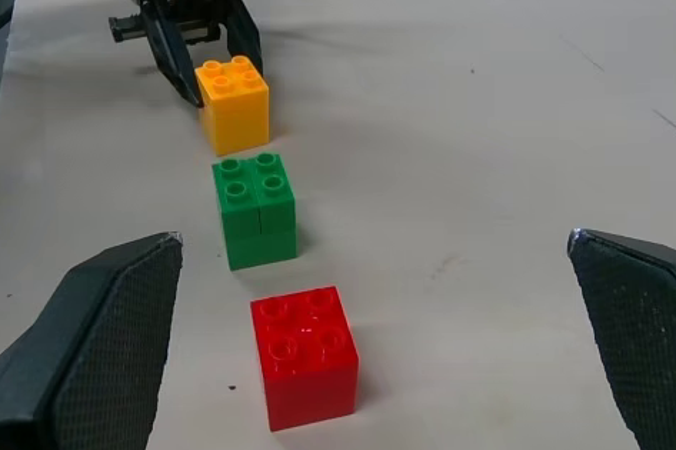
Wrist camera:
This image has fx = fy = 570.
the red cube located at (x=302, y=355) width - 3.0cm
